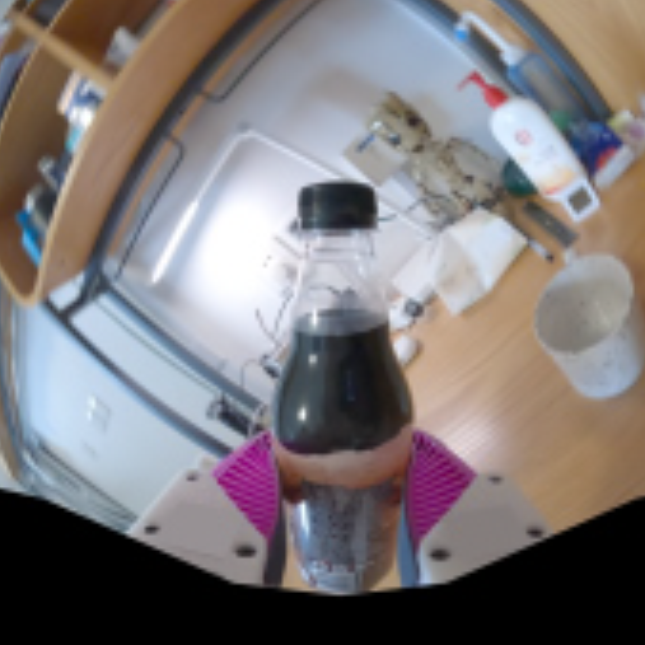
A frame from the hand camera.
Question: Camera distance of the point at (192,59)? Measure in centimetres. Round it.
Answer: 34cm, roughly.

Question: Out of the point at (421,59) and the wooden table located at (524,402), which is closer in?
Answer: That's the wooden table located at (524,402).

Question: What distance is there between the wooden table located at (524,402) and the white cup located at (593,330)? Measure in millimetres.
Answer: It's about 87mm.

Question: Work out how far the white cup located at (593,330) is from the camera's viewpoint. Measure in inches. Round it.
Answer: Its depth is about 8in.

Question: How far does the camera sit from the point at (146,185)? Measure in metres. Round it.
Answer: The camera is 0.53m from the point at (146,185).

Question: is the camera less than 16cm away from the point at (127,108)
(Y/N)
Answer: N.

